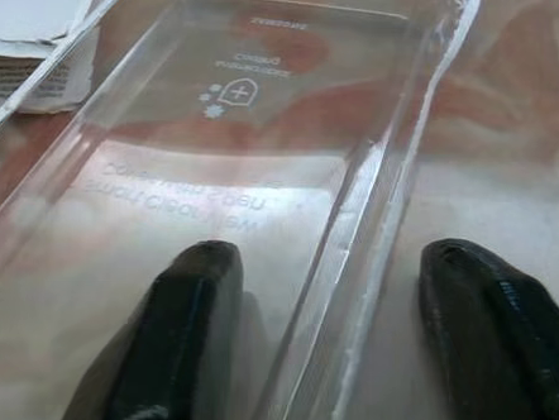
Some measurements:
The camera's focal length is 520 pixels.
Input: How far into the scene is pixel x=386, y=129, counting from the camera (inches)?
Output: 5.3 inches
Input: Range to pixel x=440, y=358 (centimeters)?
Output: 9.5 centimeters
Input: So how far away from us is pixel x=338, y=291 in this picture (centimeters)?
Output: 10.7 centimeters
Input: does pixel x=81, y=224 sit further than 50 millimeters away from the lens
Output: Yes
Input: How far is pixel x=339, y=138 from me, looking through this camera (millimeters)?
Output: 135 millimeters
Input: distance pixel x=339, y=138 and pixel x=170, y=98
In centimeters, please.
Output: 5.3 centimeters
